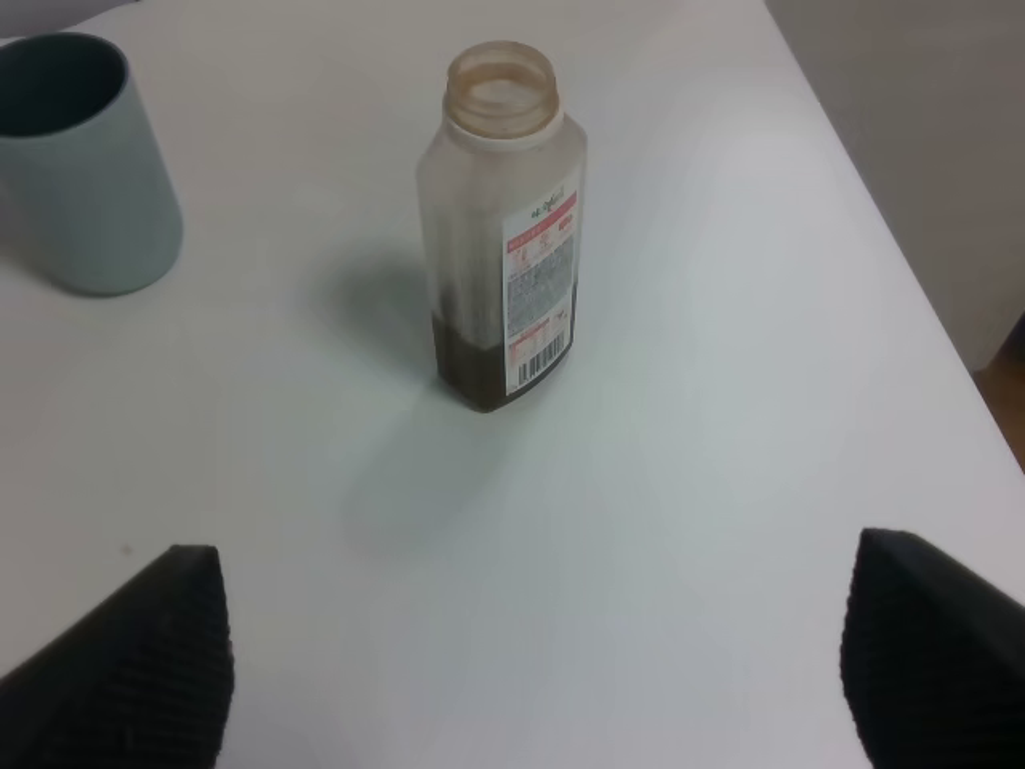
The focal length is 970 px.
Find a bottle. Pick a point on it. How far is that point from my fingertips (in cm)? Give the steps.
Where the fingertips would meet: pixel (536, 626), depth ~ 12.0 cm
Bottle: pixel (498, 239), depth ~ 33.9 cm
Ahead = object depth - fingertip depth = 33.9 - 12.0 = 21.9 cm
Right of the fingertips ~ -0.8 cm
Down from the fingertips ~ -8.0 cm
Straight-line distance = sqrt(ahead**2 + right**2 + down**2) = sqrt(21.9**2 + (-0.8)**2 + (-8.0)**2) = 23.3 cm
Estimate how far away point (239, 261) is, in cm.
47.4
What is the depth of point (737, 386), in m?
0.437
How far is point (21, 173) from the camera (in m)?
0.389
